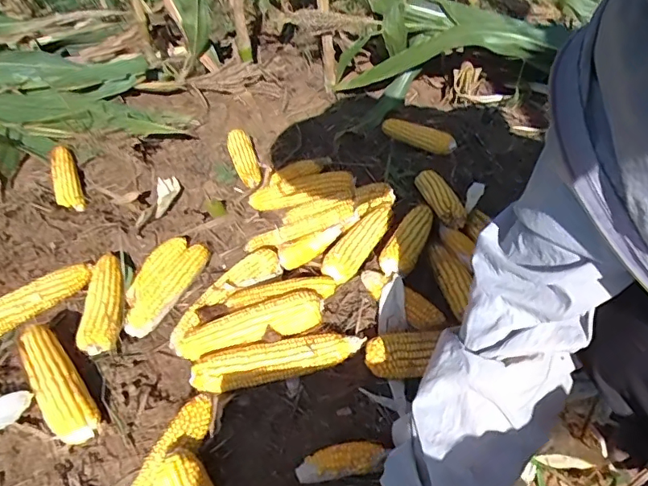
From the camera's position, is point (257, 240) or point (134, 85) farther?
point (134, 85)

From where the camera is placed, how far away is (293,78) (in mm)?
1410

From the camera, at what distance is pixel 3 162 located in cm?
113.0

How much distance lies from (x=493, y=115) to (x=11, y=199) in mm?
1049

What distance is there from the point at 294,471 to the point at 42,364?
1.157 feet

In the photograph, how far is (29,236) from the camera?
0.978 meters

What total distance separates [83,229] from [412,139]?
67.0cm

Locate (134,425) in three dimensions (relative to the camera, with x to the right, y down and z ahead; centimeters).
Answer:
(-23.3, 22.5, 63.5)

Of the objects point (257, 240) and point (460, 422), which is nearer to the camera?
point (460, 422)

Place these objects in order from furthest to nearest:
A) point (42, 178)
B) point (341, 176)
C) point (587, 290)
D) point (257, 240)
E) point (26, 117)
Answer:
point (26, 117) > point (42, 178) > point (341, 176) > point (257, 240) > point (587, 290)

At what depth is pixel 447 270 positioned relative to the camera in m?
0.709

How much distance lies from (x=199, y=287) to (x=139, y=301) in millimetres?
91

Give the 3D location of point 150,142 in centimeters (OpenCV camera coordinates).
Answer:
(-38.2, -22.3, 114.1)

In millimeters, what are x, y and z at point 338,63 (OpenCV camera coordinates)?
(40, -474, 1324)

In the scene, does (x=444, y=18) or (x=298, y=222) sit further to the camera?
(x=444, y=18)

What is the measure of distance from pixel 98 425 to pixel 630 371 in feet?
1.914

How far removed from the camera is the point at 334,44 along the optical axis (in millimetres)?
1337

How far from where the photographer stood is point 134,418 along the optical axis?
0.641 meters

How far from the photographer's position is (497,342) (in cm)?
36.0

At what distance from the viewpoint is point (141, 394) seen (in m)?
0.664

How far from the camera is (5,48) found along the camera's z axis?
4.809 feet

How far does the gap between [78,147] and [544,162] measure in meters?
1.090

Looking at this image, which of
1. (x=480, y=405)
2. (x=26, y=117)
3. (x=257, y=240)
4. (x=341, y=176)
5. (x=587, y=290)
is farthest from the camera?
(x=26, y=117)
